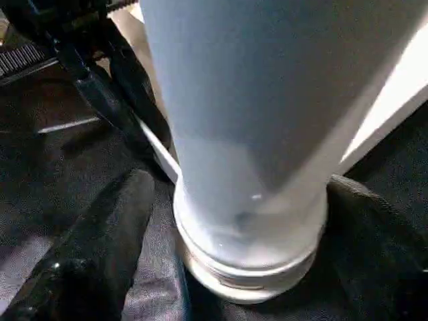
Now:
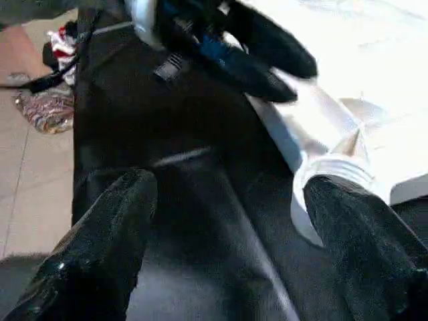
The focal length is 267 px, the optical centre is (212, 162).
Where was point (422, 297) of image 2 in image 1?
on the gripper
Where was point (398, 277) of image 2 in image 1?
on the gripper
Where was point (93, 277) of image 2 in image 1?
on the gripper
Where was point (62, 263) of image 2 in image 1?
on the gripper
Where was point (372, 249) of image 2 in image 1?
on the gripper
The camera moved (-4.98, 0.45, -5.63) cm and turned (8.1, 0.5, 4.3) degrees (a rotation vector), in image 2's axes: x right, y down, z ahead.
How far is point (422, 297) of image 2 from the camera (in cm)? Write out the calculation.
Same point in image 1: it moves with the camera, so can't triangulate
Estimated depth ≈ 5.4 cm
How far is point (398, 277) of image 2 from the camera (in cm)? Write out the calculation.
Same point in image 1: it moves with the camera, so can't triangulate
Estimated depth ≈ 5.7 cm
